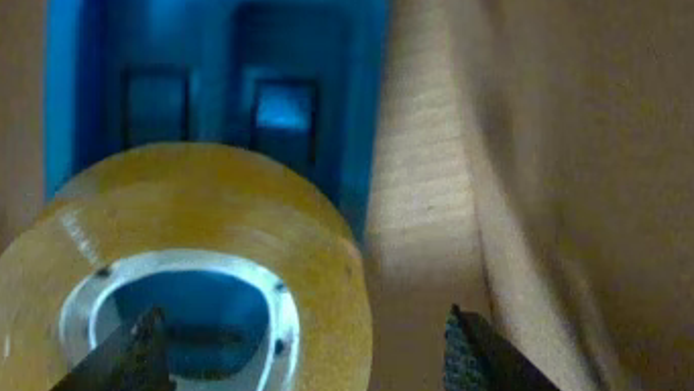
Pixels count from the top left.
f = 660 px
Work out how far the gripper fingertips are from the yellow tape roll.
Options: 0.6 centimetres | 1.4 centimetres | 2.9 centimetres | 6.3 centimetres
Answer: 2.9 centimetres
